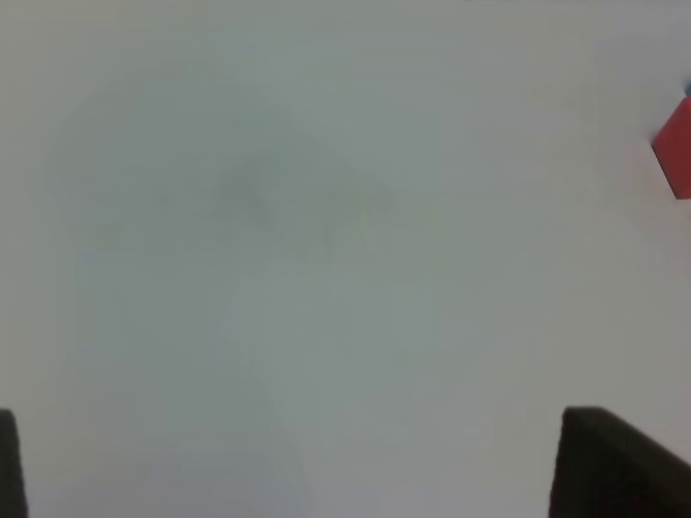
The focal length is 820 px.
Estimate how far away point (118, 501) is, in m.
0.337
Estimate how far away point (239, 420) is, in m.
0.359
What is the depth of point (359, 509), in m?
0.341
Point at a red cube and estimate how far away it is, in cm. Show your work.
Location: (676, 143)
Edge pixels: (675, 111), (675, 194)
Size in pixels = 194 - 111 = 83 px
Actual size ≈ 4.5 cm
Depth = focal length × actual size / size in pixels = 820 × 4.5 / 83 = 44.5 cm
